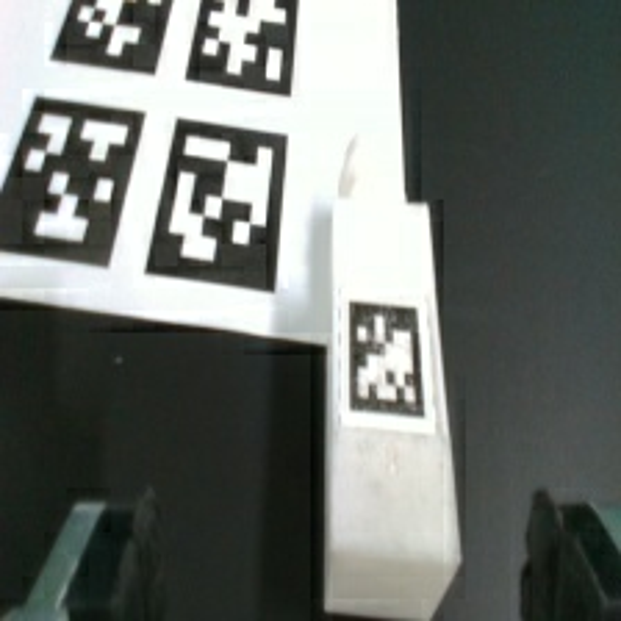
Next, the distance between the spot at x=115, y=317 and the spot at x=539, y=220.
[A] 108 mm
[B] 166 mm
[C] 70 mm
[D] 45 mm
[B]
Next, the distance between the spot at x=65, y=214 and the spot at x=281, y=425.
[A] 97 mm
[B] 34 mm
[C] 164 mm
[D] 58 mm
[A]
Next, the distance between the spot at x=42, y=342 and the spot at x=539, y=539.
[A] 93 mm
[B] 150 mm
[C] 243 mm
[B]
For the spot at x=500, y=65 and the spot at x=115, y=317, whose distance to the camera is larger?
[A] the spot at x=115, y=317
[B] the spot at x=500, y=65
[B]
